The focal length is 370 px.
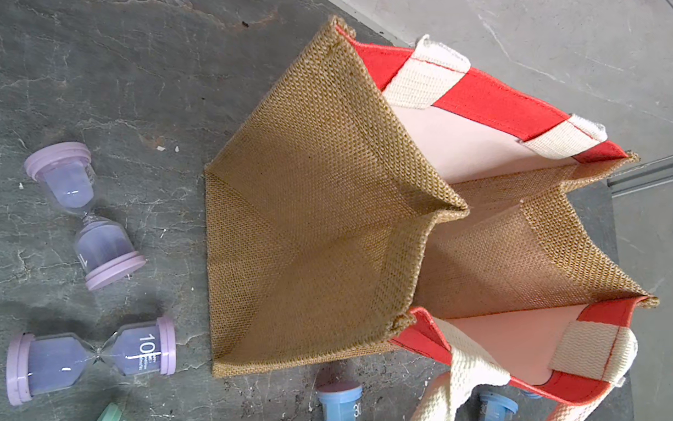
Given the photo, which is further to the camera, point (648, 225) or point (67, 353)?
point (648, 225)

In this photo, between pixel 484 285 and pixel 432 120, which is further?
pixel 484 285

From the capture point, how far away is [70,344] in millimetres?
248

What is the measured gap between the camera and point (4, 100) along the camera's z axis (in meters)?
0.287

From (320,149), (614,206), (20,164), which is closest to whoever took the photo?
(320,149)

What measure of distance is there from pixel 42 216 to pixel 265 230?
0.571 feet

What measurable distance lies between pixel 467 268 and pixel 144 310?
0.902 ft

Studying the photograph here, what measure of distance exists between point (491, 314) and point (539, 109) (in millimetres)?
167

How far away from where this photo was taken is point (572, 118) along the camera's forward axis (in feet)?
0.775

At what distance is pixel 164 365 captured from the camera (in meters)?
0.263

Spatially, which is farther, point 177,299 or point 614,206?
point 614,206

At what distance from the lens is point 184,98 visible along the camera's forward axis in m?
0.365

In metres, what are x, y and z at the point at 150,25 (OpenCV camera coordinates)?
(-0.183, -0.168, 0.367)

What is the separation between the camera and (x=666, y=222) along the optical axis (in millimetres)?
737

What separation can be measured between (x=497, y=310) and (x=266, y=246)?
0.658ft

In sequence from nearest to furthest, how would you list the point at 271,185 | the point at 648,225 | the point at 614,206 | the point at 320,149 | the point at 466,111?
1. the point at 320,149
2. the point at 466,111
3. the point at 271,185
4. the point at 648,225
5. the point at 614,206

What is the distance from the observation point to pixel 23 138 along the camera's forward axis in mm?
287

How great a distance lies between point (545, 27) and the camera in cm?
54.1

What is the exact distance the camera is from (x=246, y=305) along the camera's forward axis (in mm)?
303

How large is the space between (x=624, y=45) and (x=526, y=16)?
151 millimetres

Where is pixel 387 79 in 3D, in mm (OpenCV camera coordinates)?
(24, -59, 188)

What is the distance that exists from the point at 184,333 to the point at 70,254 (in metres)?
0.107

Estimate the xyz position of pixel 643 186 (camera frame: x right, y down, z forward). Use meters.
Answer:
(0.614, -0.042, 0.776)
